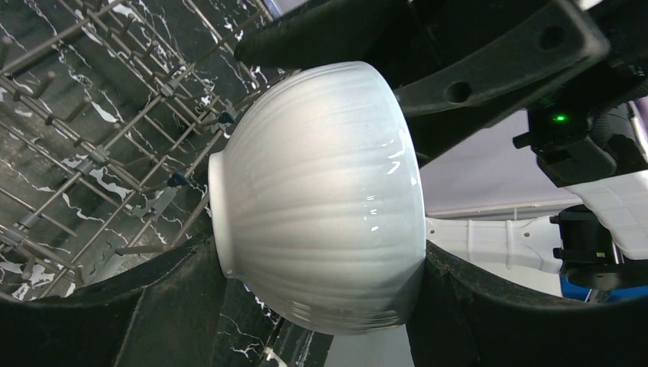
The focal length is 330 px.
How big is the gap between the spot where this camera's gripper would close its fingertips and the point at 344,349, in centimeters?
51.8

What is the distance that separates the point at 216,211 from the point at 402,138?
68 millimetres

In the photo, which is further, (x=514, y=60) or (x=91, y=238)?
(x=91, y=238)

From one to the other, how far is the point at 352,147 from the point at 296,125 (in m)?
0.020

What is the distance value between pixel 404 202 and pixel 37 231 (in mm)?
328

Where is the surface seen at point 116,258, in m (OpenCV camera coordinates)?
(-0.201, 0.072, 0.326)

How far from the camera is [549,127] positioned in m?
0.222

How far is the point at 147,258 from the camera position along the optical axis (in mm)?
350

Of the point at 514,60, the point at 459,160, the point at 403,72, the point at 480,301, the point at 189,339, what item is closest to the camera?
the point at 480,301

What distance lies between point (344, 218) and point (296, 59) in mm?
99

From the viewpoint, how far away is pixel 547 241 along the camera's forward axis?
41.3 cm

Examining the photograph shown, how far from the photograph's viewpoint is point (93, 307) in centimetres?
5.4

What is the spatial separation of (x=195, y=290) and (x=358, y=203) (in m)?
0.056

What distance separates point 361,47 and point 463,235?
38.0 cm

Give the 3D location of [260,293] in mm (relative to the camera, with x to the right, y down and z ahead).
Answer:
(-21, 40, 122)

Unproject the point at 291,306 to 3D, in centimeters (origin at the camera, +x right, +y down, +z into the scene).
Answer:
(-0.9, 4.1, 11.2)

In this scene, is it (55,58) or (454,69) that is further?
(55,58)

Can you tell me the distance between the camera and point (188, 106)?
41.3 cm

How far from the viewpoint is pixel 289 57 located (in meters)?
0.161

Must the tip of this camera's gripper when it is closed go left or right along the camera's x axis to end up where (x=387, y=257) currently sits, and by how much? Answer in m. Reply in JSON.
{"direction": "right", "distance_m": 0.023}

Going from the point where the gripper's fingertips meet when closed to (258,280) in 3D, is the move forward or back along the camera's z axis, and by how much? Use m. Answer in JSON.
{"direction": "back", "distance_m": 0.034}

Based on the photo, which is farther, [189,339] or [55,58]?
[55,58]

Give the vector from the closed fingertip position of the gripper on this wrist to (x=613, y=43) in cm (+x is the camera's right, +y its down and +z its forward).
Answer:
(15.3, -9.0, 1.7)

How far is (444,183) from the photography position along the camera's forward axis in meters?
0.808

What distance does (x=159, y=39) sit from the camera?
15.56 inches

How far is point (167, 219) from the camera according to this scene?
1.223 ft

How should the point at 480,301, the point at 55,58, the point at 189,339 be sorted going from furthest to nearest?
1. the point at 55,58
2. the point at 189,339
3. the point at 480,301
